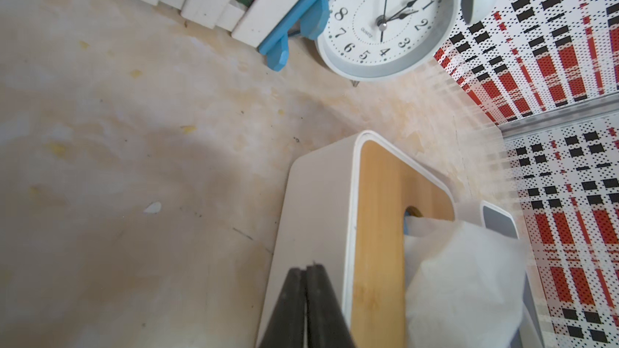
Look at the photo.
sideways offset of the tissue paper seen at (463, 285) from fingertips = Right 7.4 centimetres.
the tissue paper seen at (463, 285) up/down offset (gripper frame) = Down 2.0 centimetres.
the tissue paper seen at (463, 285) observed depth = 11.5 centimetres.
